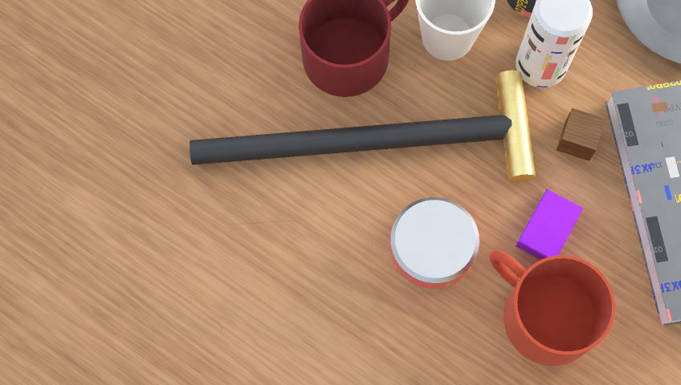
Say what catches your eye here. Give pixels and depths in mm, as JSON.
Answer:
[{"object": "cube", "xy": [581, 134], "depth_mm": 1088}, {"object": "block", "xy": [549, 226], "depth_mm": 1077}]

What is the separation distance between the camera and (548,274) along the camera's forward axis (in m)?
1.080

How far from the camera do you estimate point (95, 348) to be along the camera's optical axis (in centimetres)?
107.0

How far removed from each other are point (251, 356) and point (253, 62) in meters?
0.305

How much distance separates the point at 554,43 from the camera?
1.031 meters

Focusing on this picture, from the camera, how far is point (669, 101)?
3.617 ft

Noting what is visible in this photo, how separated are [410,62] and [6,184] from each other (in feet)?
1.408

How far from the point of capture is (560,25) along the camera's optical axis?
1013 millimetres

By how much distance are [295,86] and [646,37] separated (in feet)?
1.188

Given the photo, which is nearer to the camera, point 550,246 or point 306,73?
point 550,246

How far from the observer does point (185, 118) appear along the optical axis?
113.5 centimetres

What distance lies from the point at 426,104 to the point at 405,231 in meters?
0.149

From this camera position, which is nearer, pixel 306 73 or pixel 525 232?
pixel 525 232

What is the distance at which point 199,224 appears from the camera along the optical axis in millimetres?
1104

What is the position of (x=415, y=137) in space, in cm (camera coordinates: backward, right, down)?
(-110.1, 7.4, -5.5)

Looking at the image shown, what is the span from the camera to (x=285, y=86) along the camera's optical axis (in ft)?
3.752

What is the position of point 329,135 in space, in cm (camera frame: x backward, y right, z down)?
(-110.1, -1.1, -5.7)
